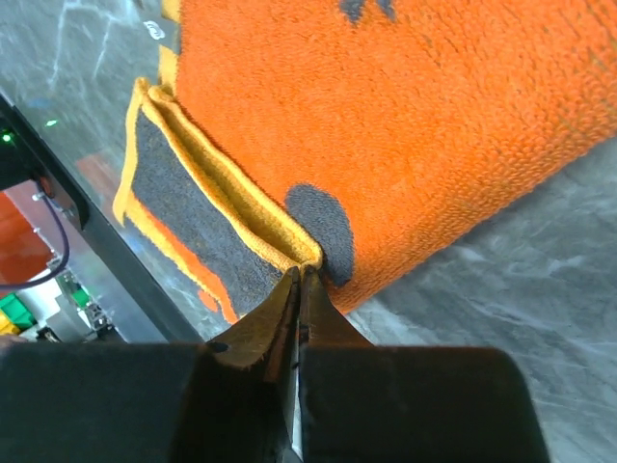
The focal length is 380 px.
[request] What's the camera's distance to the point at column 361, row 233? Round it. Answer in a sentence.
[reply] It's about 12 centimeters away.
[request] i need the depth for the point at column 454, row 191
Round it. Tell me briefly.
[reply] 9 centimeters from the camera.
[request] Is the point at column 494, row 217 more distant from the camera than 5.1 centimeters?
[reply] yes
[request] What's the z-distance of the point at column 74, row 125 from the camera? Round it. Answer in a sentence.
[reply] That's 28 centimeters.
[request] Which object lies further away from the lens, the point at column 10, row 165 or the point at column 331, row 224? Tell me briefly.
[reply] the point at column 10, row 165
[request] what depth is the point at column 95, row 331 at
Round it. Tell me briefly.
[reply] Roughly 88 centimeters.
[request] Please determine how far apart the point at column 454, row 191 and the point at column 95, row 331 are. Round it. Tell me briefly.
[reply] About 99 centimeters.
